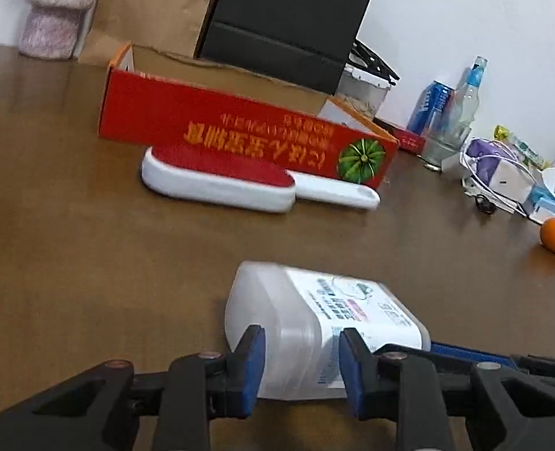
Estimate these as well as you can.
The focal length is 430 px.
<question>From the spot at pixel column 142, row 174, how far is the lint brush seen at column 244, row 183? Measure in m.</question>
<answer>Around 0.082m.</answer>
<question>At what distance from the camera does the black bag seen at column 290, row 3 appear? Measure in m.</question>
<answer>Around 0.664m.</answer>
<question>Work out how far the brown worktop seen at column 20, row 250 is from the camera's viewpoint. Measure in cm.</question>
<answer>Around 21.2cm.</answer>
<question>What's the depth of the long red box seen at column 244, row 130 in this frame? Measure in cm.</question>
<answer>Around 42.4cm.</answer>
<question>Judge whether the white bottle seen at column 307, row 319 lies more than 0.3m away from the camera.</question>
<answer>No.</answer>
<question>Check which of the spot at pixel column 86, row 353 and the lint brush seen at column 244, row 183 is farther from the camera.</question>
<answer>The lint brush seen at column 244, row 183.</answer>
